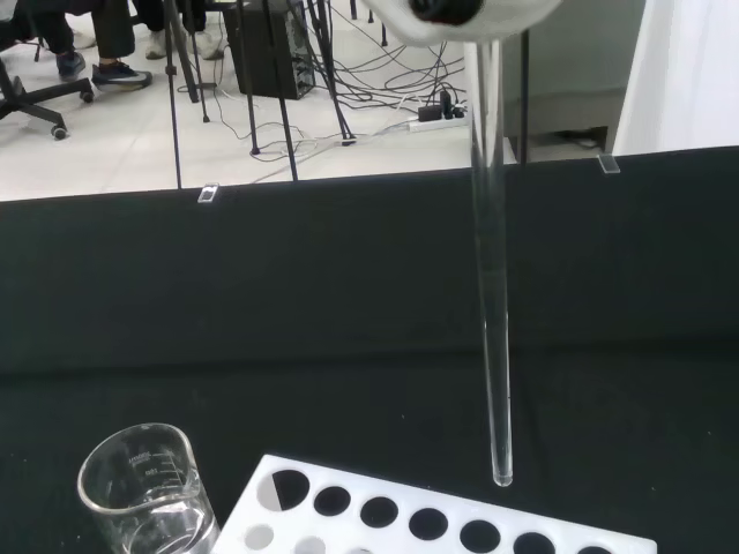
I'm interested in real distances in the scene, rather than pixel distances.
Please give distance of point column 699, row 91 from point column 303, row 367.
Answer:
110.8 cm
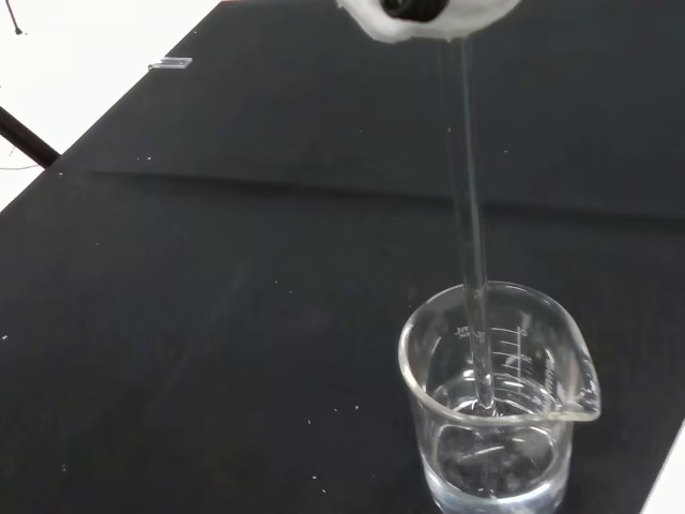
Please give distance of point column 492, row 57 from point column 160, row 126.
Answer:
30.9 cm
